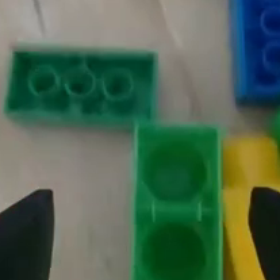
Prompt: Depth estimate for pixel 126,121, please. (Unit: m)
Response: 0.184 meters

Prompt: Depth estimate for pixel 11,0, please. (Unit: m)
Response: 0.215 meters

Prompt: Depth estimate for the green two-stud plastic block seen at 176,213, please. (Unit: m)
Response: 0.158 meters

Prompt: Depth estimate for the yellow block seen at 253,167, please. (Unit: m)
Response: 0.167 meters

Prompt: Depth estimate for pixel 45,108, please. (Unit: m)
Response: 0.186 meters

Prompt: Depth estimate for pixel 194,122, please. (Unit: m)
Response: 0.201 meters

